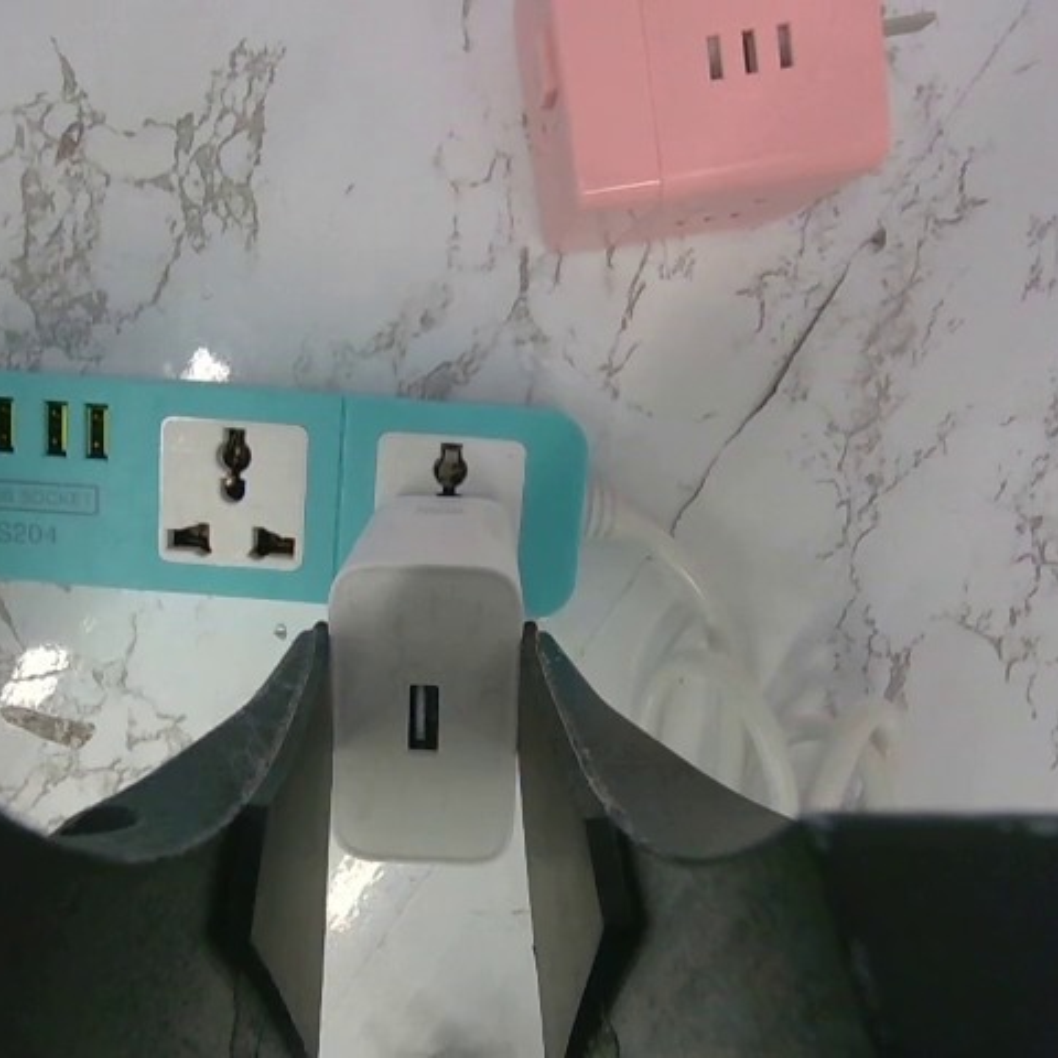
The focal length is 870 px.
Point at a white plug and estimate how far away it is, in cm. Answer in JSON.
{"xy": [428, 596], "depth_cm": 13.6}
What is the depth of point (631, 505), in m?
0.227
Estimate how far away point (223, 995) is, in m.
0.068
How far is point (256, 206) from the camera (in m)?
0.216
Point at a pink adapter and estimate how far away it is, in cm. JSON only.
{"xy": [682, 115], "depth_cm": 15.6}
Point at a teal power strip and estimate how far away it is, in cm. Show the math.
Location: (31, 472)
Edges: (232, 593), (246, 389)
Span in pixels = sqrt((246 - 232)^2 + (593 - 389)^2) = 204 px
True span ≈ 4.7 cm
Distance = focal length * true span / span in pixels = 870 * 4.7 / 204 = 20.0 cm
